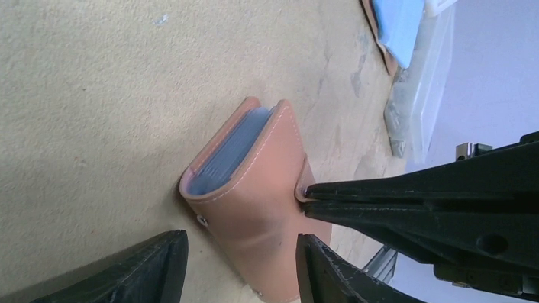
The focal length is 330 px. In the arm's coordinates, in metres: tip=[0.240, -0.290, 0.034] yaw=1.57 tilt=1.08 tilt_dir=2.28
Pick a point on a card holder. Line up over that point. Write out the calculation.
Card holder: pixel (246, 178)
Where the gripper would land: (232, 237)
Gap right in the image ≈ -0.001 m
Gap up in the image ≈ 0.028 m
Image right, in the arm's axes = (cos(yaw), sin(yaw)) = (cos(1.57), sin(1.57)) = (0.001, 1.000)
Image up, in the arm's axes = (-sin(yaw), cos(yaw)) = (-1.000, 0.001)
Move = gap right * image right + gap up * image up = -0.001 * (0.001, 1.000) + 0.028 * (-1.000, 0.001) = (-0.028, -0.001) m
Target = tip + move = (0.240, -0.290) + (-0.028, -0.001) = (0.212, -0.291) m
Length of the move = sqrt((-0.028)^2 + (-0.001)^2) = 0.028 m
Lined up already (within 0.02 m)? 0.028 >= 0.02, so no
